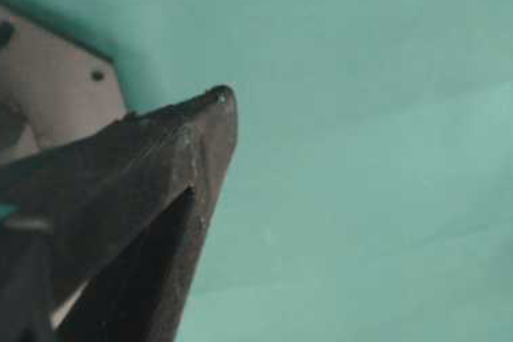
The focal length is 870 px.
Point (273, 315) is 0.0cm above the table.
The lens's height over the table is 37.7cm.
